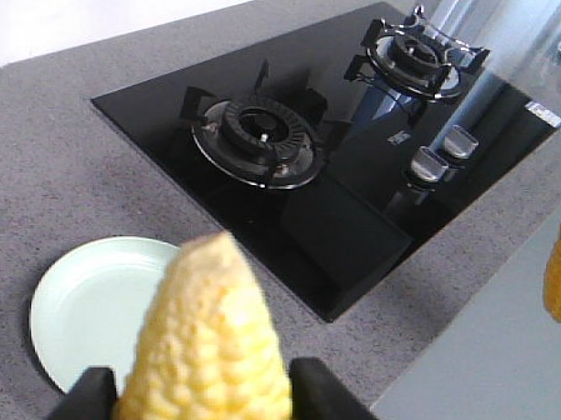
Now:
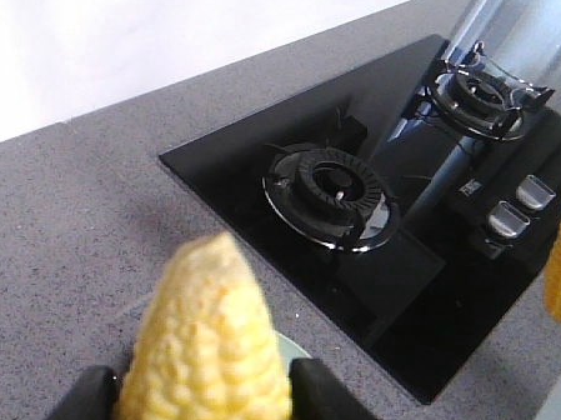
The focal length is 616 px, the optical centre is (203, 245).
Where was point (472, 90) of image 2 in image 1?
[410, 51]
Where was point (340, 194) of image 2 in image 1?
[264, 136]
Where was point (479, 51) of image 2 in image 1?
[418, 14]
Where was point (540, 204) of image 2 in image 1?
[465, 153]
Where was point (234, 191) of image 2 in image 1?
[163, 134]
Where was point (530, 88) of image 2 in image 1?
[465, 48]
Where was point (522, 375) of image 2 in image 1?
[428, 302]
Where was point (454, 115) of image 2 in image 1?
[392, 75]
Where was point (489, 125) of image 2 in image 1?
[424, 83]
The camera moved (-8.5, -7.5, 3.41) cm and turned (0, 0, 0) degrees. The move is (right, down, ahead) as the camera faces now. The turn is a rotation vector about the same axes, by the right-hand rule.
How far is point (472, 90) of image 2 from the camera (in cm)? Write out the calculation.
Match in image 1: (410, 51)
Lens distortion: small
Without the rotation = (410, 51) rotated by (0, 0, 0) degrees = (410, 51)
Shift in x = 410 - 472 = -62 px
Pixels from centre = 410 - 203 = 207 px
Depth = (focal length * move right - pixels from centre * move ahead) / shift = (616 * (-8.5) - 207 * 3.41) / (-62) = (-5236 - 705.87) / (-62) = -5941.87 / (-62) = 95.8 cm
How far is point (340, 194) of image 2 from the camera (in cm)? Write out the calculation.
Match in image 1: (264, 136)
Lens distortion: small
Without the rotation = (264, 136) rotated by (0, 0, 0) degrees = (264, 136)
Shift in x = 264 - 340 = -76 px
Pixels from centre = 264 - 203 = 61 px
Depth = (focal length * move right - pixels from centre * move ahead) / shift = (616 * (-8.5) - 61 * 3.41) / (-76) = (-5236 - 208.01) / (-76) = -5444.01 / (-76) = 71.6 cm
